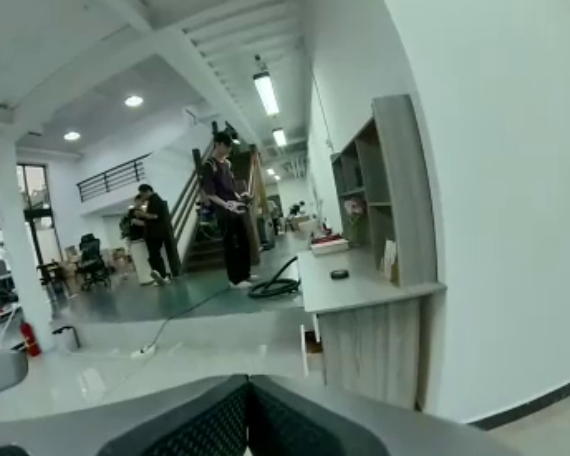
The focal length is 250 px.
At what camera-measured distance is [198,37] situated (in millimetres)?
2094

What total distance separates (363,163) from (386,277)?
0.454 meters

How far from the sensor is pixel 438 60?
651 mm

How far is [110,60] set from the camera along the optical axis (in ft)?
5.569

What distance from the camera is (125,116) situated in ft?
12.931

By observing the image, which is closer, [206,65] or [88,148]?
[206,65]

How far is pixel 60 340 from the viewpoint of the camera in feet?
6.355

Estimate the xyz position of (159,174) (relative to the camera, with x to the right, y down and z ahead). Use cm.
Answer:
(-217.3, -97.8, 405.7)

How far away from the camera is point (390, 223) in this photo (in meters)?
1.014

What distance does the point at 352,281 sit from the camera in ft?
3.061

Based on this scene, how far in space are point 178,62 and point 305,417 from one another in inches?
111.80

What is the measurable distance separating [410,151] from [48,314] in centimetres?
374.4

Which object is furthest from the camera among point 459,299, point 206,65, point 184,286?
point 184,286

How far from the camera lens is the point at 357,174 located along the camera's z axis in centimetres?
128.0

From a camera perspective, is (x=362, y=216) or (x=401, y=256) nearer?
(x=401, y=256)

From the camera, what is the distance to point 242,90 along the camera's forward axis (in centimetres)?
338.0

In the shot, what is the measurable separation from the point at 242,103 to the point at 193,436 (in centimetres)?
427.7

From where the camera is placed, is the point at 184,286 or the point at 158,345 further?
the point at 184,286

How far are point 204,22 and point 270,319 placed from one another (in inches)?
105.71

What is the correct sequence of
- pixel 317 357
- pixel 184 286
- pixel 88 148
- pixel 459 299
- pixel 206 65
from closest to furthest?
pixel 459 299 → pixel 317 357 → pixel 206 65 → pixel 184 286 → pixel 88 148

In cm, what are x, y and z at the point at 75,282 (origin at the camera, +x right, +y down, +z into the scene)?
(-422.5, 104.0, 394.7)

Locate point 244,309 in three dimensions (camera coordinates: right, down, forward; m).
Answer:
(-0.327, 0.670, 1.975)

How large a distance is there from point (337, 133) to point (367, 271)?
4.936ft
